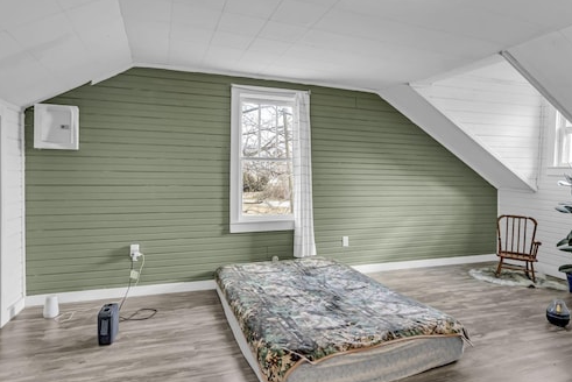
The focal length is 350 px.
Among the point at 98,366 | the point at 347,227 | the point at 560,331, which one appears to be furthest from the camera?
the point at 347,227

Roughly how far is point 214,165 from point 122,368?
87.6 inches

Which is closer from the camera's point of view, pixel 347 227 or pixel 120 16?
pixel 120 16

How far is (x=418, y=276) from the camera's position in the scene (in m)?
4.54

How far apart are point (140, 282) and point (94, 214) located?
0.85m

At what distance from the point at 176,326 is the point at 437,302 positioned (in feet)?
8.46

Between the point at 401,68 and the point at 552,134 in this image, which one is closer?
the point at 401,68

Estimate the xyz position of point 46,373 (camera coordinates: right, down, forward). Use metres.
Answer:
(-1.56, 1.18, 2.24)

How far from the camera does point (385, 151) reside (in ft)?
15.7

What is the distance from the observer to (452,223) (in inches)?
205

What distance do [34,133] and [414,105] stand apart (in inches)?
167

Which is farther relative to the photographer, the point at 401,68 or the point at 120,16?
the point at 401,68

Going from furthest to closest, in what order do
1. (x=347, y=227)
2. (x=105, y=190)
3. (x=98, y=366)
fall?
(x=347, y=227)
(x=105, y=190)
(x=98, y=366)

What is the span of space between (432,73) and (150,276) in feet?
12.3

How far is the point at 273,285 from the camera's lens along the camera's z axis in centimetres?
323

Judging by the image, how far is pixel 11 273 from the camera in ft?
10.0

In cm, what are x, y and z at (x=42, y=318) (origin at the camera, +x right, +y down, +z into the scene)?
(-217, 114, 308)

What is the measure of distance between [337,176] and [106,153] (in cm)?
270

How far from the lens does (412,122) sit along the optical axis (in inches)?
194

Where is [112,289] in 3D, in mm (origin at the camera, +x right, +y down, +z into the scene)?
(-1809, 1024, 3606)

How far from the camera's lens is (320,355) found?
2.05 meters

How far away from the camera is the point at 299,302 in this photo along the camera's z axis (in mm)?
2857

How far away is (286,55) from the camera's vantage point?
11.0 ft
